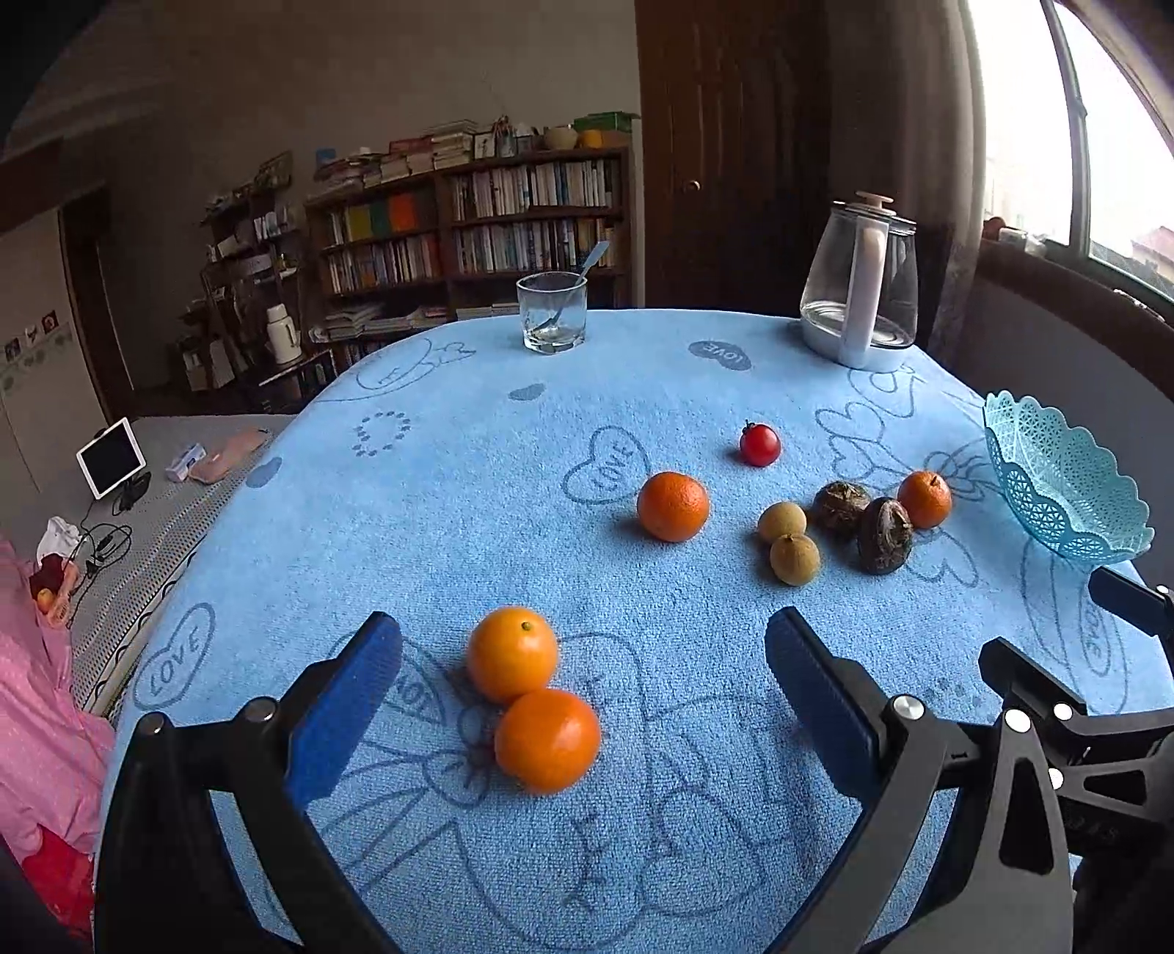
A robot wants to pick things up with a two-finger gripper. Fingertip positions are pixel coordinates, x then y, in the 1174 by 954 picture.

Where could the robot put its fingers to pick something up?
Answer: [[819, 482], [912, 575]]

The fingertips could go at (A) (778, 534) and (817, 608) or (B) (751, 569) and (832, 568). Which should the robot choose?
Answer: B

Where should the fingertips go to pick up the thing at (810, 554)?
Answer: [[727, 556], [852, 572]]

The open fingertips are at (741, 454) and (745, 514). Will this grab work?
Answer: No

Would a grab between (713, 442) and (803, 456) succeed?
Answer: Yes

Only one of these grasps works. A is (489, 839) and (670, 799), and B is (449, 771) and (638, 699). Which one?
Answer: B

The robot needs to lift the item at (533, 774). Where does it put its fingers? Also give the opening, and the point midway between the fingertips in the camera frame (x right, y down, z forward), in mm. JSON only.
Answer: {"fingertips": [[467, 732], [605, 687]], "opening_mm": 58, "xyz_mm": [-17, 88, 158]}

